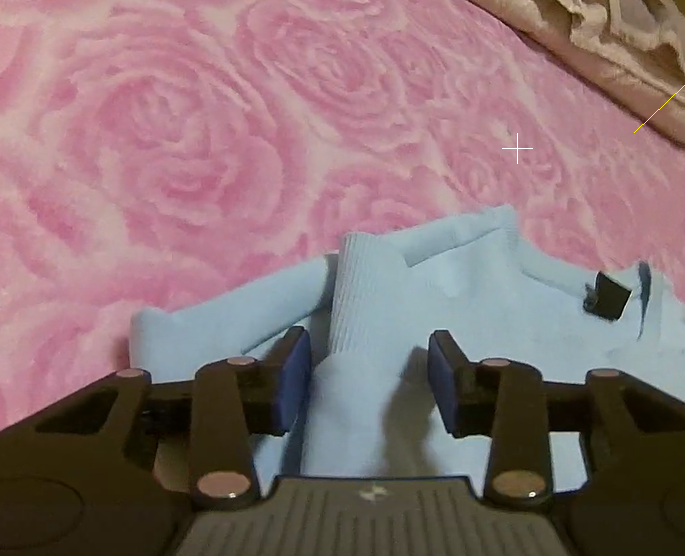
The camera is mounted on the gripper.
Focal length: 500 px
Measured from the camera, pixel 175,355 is thirteen centimetres away.
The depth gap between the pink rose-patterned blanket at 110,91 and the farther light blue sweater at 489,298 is four centimetres.
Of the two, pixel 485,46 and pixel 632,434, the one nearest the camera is pixel 632,434.
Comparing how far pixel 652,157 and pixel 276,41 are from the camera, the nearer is pixel 276,41.
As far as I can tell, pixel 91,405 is eight centimetres from the camera.
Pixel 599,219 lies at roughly thirty-eight centimetres from the camera.
